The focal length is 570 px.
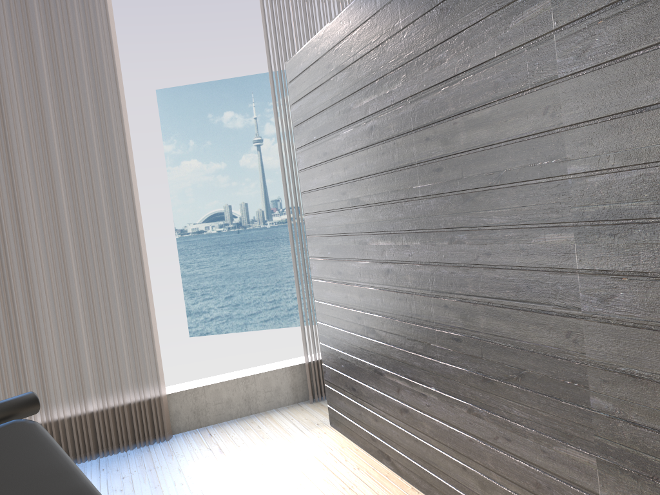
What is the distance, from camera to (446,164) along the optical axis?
6.55 feet

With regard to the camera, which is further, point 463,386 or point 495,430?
point 463,386

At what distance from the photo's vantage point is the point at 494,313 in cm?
187

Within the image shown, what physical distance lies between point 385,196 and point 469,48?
77 centimetres

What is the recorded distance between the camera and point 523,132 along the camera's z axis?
5.37ft

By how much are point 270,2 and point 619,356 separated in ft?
10.4

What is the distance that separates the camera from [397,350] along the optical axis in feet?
8.22

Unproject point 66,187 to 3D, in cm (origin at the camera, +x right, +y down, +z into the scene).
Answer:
(-150, -34, 325)

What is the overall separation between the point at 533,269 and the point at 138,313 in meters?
2.48

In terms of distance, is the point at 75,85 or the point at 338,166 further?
the point at 75,85

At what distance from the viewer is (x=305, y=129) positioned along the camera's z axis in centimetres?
314

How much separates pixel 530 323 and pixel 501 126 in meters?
0.60

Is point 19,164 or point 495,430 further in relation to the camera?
point 19,164

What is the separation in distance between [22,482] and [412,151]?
170 centimetres

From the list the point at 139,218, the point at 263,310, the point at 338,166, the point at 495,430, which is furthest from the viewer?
the point at 263,310

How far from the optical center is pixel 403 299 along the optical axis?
2.40 m

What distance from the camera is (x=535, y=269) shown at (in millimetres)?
1675

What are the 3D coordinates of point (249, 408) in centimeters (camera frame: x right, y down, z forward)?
(-53, 106, 376)

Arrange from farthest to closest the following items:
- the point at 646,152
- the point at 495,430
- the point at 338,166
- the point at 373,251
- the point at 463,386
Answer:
the point at 338,166 > the point at 373,251 > the point at 463,386 > the point at 495,430 > the point at 646,152

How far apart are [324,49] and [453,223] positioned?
49.5 inches

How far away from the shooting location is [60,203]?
10.7 feet

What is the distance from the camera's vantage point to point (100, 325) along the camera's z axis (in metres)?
3.35

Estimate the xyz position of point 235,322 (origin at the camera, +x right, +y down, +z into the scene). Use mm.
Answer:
(-5577, 4435, 33756)
